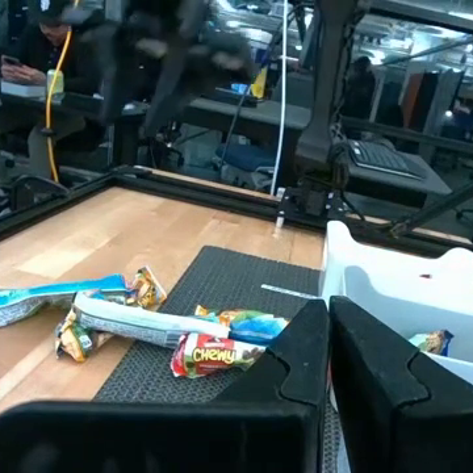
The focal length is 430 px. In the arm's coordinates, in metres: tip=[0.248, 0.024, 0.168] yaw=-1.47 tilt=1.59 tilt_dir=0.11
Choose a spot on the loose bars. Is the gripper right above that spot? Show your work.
Loose bars: at (135, 319)
Where the gripper would land: below the image
Error right in the image: about -0.102 m
Error up in the image: about 0.233 m
Image right, in the arm's axes = (cos(yaw), sin(yaw)) = (cos(-1.47), sin(-1.47)) = (0.101, -0.995)
Image up, in the arm's axes = (-sin(yaw), cos(yaw)) = (0.995, 0.101)
Move = error right * image right + error up * image up = -0.102 * (0.101, -0.995) + 0.233 * (0.995, 0.101) = (0.222, 0.125) m
Goal = tip + move = (0.248, 0.024) + (0.222, 0.125) = (0.470, 0.149) m
Length of the move = sqrt(0.222^2 + 0.125^2) = 0.255 m
Lined up (within 0.02 m)? 0.255 >= 0.02, so no
